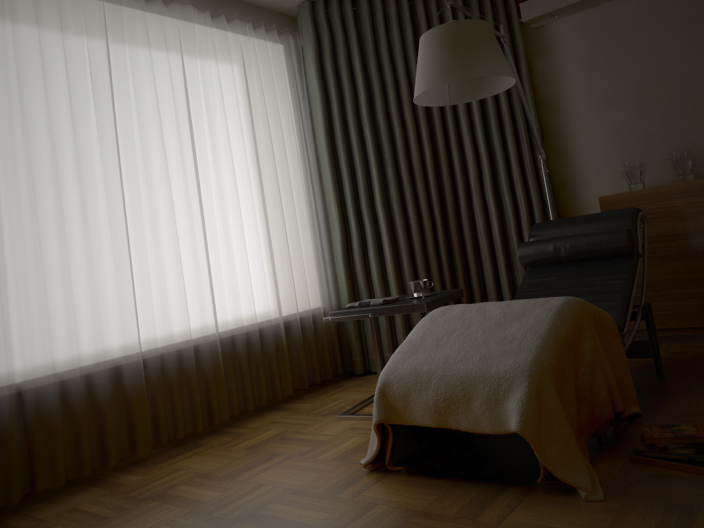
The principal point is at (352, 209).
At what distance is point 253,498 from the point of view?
2.11 meters

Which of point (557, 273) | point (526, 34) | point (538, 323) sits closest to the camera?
point (538, 323)

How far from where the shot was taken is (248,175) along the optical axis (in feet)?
11.5

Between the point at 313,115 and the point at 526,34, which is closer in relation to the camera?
the point at 313,115

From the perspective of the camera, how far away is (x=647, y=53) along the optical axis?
389 cm

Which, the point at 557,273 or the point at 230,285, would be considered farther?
the point at 230,285

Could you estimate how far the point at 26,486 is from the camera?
2408mm

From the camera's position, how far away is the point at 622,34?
13.1 feet

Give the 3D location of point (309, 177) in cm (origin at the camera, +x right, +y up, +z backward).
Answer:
(-28, 21, -394)

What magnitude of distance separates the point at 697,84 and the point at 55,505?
4025 millimetres

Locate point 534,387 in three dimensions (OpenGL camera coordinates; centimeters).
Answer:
(54, -53, -180)

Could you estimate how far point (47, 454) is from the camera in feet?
8.00

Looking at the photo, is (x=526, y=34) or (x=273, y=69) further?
(x=526, y=34)

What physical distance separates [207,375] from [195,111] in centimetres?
140

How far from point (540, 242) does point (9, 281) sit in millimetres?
2481

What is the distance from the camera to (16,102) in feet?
8.47

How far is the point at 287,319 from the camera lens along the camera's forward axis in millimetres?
3618

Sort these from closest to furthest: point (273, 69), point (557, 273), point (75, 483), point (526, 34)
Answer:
point (75, 483)
point (557, 273)
point (273, 69)
point (526, 34)

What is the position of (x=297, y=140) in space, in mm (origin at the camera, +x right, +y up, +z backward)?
(-355, 446, -3939)

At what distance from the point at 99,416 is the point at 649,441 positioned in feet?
7.10

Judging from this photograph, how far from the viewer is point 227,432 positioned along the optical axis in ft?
9.96

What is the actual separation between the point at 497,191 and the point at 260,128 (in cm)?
165

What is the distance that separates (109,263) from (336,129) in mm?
1732
